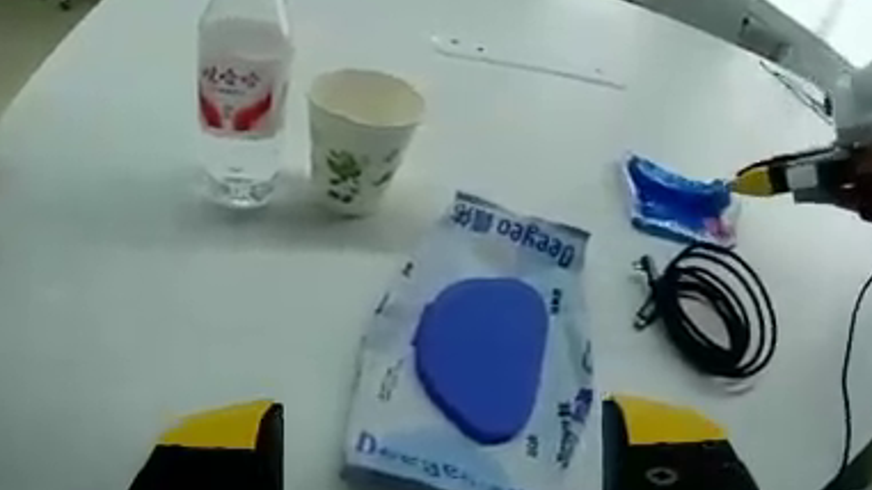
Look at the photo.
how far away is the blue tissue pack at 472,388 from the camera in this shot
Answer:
23.5 cm
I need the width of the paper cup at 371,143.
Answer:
5.9 cm
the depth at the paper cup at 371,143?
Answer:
27.7 cm
